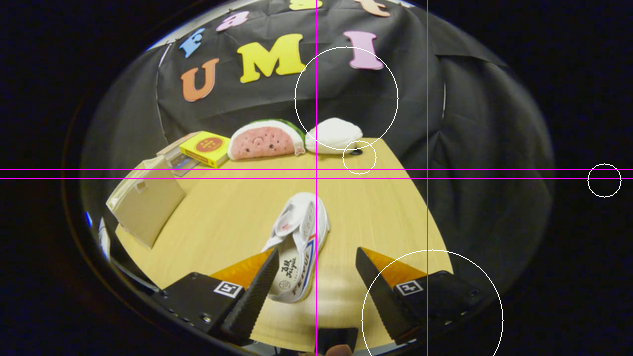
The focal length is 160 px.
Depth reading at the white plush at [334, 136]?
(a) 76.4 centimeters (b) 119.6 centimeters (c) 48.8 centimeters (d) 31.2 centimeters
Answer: (c)
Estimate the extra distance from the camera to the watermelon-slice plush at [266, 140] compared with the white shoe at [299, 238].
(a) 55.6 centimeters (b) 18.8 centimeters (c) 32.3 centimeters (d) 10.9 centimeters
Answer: (c)
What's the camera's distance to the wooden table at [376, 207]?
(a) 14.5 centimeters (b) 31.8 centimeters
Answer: (b)
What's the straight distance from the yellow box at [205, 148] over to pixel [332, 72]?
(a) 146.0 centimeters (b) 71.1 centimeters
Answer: (b)
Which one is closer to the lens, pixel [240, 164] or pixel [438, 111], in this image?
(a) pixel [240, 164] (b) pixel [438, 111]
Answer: (a)
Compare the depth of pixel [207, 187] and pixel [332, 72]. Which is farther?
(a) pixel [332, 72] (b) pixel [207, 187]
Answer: (a)
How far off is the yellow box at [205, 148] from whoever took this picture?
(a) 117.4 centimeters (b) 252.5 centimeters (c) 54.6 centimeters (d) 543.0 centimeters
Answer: (c)
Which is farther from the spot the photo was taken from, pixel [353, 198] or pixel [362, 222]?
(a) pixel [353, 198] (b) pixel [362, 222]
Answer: (a)
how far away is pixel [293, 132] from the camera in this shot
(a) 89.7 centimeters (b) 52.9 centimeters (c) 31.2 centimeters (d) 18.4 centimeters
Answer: (b)
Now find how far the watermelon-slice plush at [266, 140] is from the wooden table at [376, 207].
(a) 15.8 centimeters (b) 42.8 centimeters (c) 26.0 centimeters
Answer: (b)
